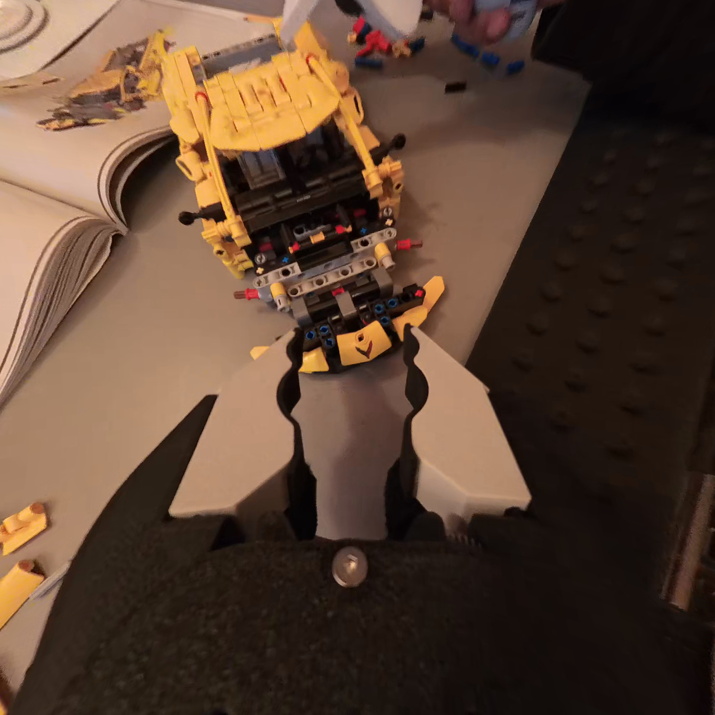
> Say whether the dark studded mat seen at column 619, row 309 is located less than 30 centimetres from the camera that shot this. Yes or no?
Yes
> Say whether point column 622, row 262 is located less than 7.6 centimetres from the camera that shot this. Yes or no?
No
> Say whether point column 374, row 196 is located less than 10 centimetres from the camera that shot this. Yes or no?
No
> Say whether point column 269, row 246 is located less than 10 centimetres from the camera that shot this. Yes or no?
No
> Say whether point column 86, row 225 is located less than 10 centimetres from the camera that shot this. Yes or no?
No
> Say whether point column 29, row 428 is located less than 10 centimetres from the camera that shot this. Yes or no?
No
